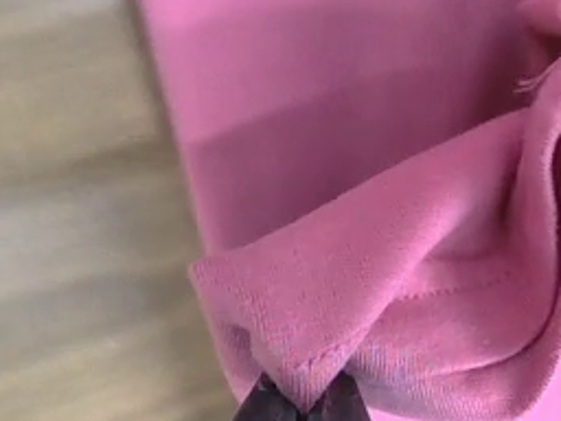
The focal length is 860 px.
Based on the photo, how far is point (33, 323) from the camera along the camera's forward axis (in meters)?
0.19

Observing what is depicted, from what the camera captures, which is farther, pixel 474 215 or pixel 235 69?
pixel 235 69

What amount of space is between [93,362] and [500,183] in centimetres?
10.3

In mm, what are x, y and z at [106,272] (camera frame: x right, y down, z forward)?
(-37, 14, 187)

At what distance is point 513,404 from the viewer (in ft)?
0.47

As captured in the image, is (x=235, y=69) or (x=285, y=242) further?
(x=235, y=69)

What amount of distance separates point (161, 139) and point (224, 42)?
0.077 feet

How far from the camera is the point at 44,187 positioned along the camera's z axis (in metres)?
0.17

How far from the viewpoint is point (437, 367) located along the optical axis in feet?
0.46

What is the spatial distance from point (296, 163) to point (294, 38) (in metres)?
0.03

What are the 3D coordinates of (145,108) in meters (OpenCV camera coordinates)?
(-0.026, -0.020, 0.174)

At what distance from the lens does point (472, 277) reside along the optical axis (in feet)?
0.49

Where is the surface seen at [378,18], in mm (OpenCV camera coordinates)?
(20, -39, 179)

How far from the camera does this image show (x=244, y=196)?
7.31 inches

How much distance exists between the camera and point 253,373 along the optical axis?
13.5cm

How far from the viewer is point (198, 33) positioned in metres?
0.17

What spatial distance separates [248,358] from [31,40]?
2.84 inches

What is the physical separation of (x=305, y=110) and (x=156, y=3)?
0.123 feet

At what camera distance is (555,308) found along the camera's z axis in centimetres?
14.6
